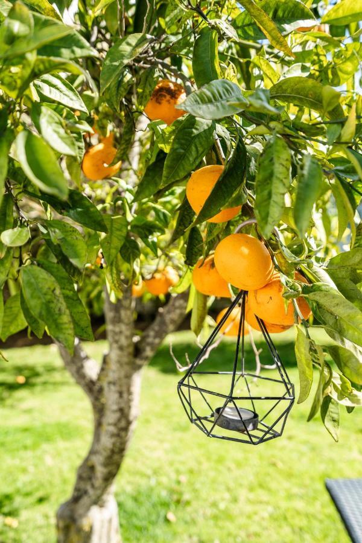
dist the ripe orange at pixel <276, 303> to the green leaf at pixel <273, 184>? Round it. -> It comes to 21 centimetres.
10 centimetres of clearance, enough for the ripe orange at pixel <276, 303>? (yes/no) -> Yes.
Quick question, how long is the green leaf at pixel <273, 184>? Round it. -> About 10 centimetres.
